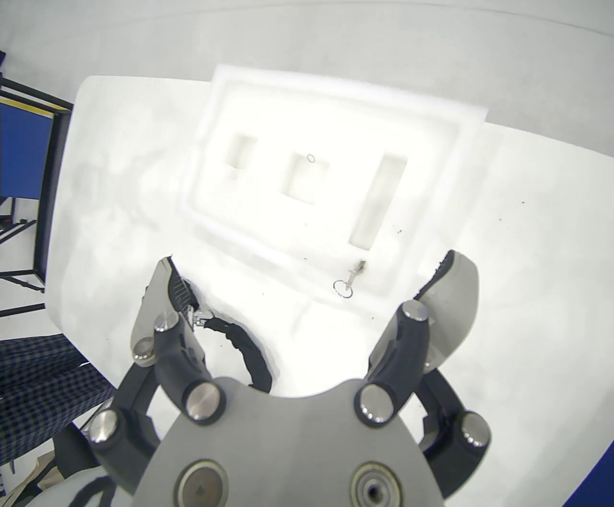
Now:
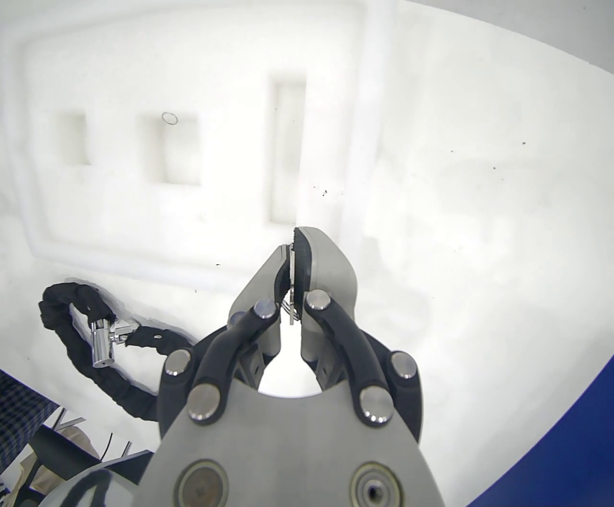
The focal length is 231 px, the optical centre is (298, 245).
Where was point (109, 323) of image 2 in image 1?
[194, 309]
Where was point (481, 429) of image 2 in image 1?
[507, 475]
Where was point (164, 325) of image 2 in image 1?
[231, 319]
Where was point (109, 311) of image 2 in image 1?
[195, 300]
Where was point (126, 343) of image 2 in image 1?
[205, 325]
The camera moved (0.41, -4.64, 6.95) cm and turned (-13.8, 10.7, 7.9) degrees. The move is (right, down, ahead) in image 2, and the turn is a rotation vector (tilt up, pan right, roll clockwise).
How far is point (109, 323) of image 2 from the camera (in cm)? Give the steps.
In image 1: (194, 309)
Lens distortion: small
Without the rotation = (194, 309) rotated by (13.8, -10.7, -7.9) degrees = (150, 273)
Shift in y = 273 − 323 = -50 px
Pixels from centre = 273 − 245 = 28 px
Depth = (focal length × move down − pixels from centre × move ahead) ÷ shift = (231 × (-4.64) − 28 × 6.95) ÷ (-50) = (-1071.84 − 194.6) ÷ (-50) = -1266.44 ÷ (-50) = 25.3 cm
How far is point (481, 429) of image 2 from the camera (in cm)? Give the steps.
In image 1: (507, 475)
Lens distortion: too large to triangulate
Depth ≈ 22.9 cm
